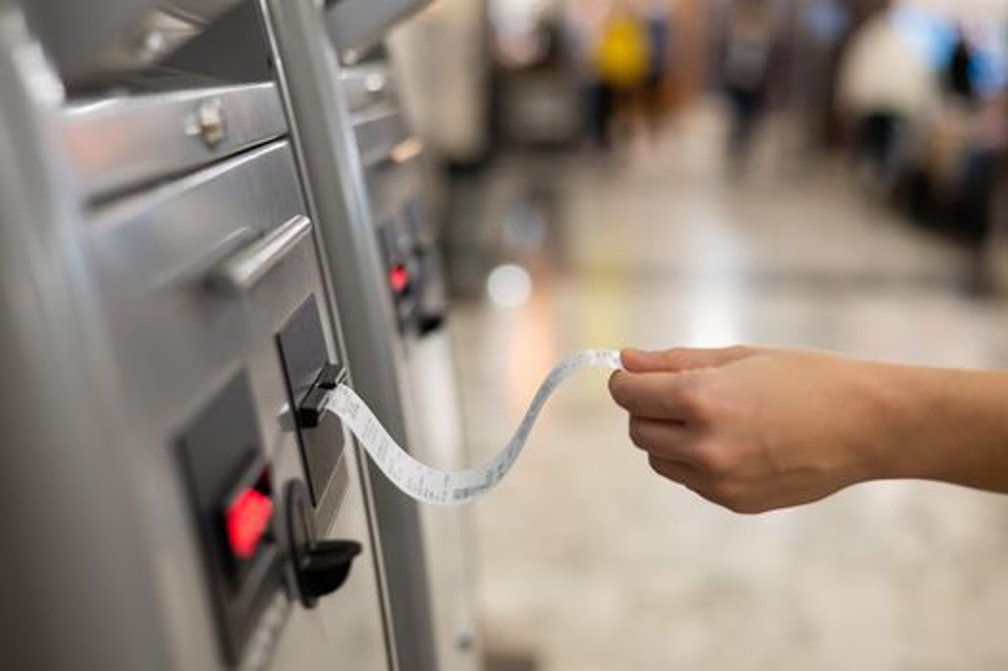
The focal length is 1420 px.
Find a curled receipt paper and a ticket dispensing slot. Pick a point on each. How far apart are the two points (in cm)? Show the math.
Curled receipt paper: at (453, 480), depth ≈ 67.9 cm
Ticket dispensing slot: at (311, 405), depth ≈ 64.1 cm
Gap in the image plane ≈ 7.3 cm
Depth gap = 67.9 - 64.1 = 3.8 cm
Total distance = √(gap in the image plane² + depth gap²) = √(7.3² + 3.8²) = 8.2 cm
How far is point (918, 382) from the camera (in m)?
0.71
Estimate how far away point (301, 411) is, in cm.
63.3
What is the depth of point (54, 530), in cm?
50.3
